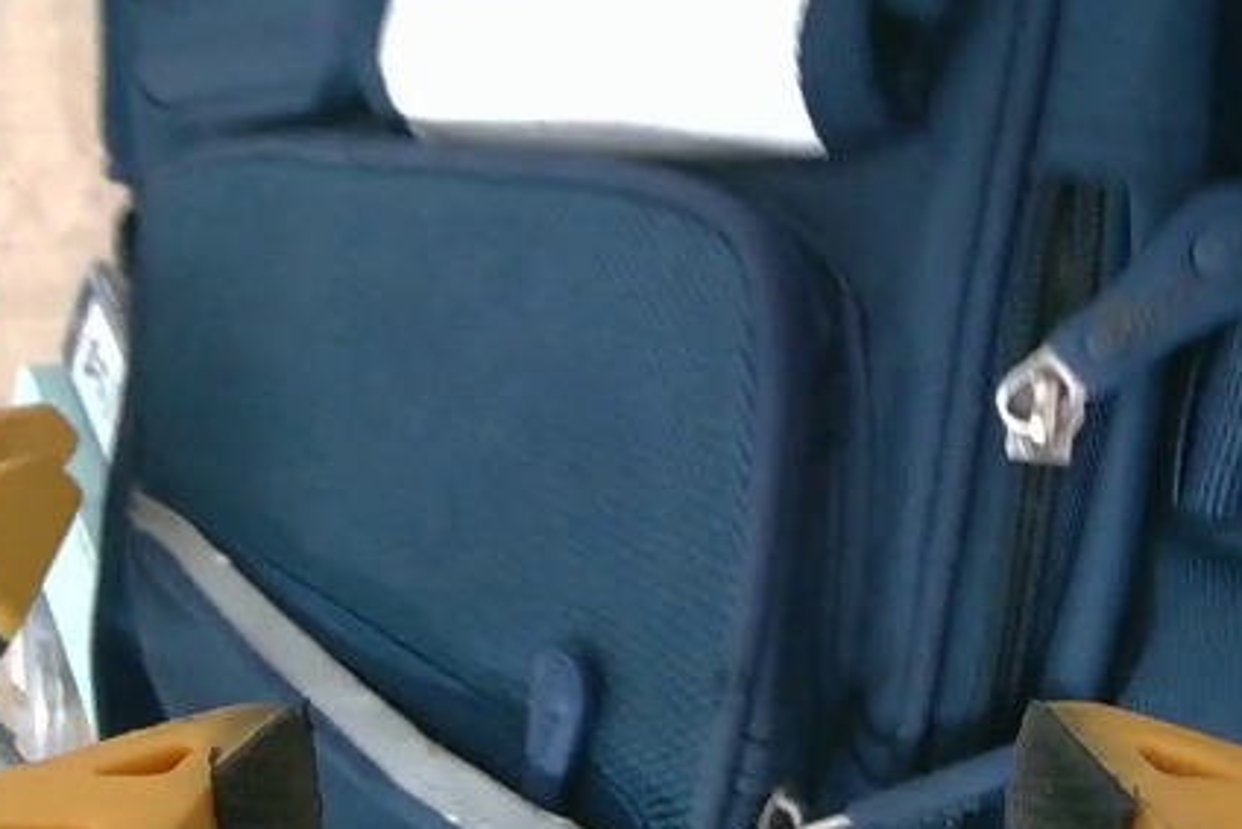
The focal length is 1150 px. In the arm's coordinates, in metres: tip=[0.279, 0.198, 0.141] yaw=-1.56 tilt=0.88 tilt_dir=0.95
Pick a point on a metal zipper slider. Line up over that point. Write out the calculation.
Metal zipper slider: at (1220, 259)
Spot straight below the gripper: (1094, 620)
Error right in the image ≈ 0.018 m
Error up in the image ≈ 0.046 m
Image right, in the arm's axes = (cos(yaw), sin(yaw)) = (cos(-1.56), sin(-1.56)) = (0.011, -1.000)
Image up, in the arm's axes = (-sin(yaw), cos(yaw)) = (1.000, 0.011)
Move = error right × image right + error up × image up = 0.018 × (0.011, -1.000) + 0.046 × (1.000, 0.011) = (0.046, -0.017) m
Target = tip + move = (0.279, 0.198) + (0.046, -0.017) = (0.325, 0.181) m
Distance to move = √(0.046² + (-0.017)²) = 0.049 m
Lined up before moving (within 0.02 m)? 0.049 ≥ 0.02, so no
